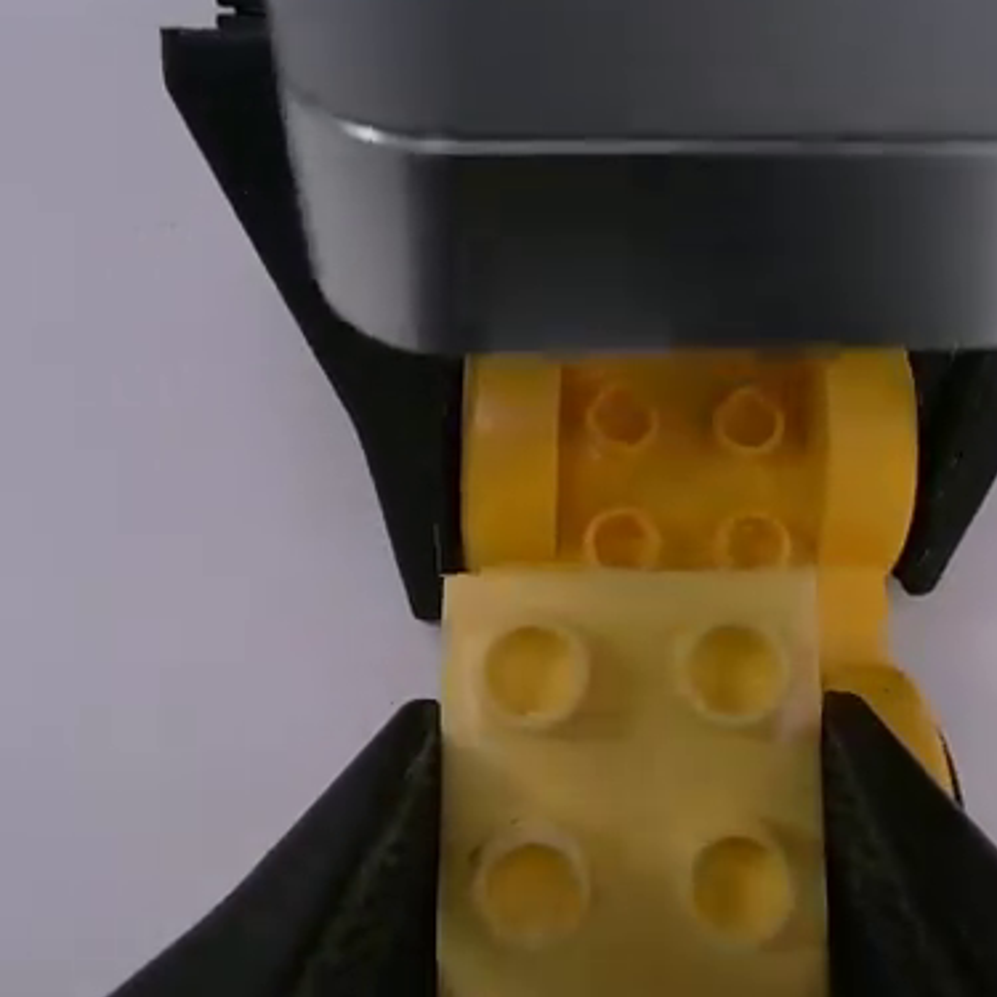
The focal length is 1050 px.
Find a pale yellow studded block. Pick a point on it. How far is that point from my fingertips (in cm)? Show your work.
Where the fingertips would meet: at (638, 758), depth: about 9.5 cm
Pale yellow studded block: at (631, 711), depth: about 9.0 cm
Ahead = object depth - fingertip depth = 9.0 - 9.5 = -0.5 cm
Right of the fingertips: about -0.1 cm
Down from the fingertips: about -0.6 cm
Straight-line distance = sqrt(ahead^2 + right^2 + down^2) = sqrt((-0.5)^2 + (-0.1)^2 + (-0.6)^2) = 0.8 cm
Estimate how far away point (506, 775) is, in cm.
7.6
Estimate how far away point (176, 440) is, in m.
0.15
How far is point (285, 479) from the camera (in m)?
0.15
